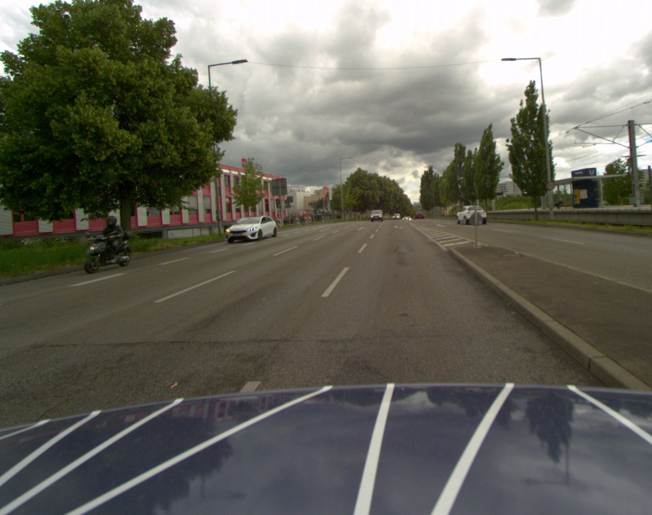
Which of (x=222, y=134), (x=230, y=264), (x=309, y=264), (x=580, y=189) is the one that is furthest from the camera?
(x=580, y=189)

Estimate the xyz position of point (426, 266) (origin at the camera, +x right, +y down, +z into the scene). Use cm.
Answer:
(284, 24, 946)

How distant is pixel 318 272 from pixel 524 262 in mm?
5335

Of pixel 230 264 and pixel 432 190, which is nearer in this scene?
pixel 230 264

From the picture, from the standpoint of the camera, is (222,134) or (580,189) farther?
(580,189)

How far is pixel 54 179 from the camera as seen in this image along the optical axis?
1535cm

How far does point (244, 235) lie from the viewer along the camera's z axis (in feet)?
65.2

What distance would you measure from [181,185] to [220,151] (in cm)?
336

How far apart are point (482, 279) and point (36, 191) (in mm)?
15859

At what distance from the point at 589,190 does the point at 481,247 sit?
74.9ft

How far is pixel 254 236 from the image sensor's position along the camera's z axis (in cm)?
2019

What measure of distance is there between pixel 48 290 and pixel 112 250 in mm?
2092

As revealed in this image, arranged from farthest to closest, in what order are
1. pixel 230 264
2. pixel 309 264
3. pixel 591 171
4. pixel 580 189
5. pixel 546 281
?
pixel 580 189, pixel 591 171, pixel 230 264, pixel 309 264, pixel 546 281

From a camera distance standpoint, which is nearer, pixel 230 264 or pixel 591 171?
pixel 230 264

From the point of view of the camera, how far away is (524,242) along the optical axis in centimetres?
1321

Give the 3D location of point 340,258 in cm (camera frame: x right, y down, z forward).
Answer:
(62, 2, 1185)

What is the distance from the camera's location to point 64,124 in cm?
1323

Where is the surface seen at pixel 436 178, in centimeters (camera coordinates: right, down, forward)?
(2227, -1555, 6559)

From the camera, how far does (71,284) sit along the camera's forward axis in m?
11.0

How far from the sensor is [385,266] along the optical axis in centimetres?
978

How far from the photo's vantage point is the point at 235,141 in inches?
765

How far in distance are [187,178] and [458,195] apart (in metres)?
34.4

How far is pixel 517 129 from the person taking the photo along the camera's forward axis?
2368cm
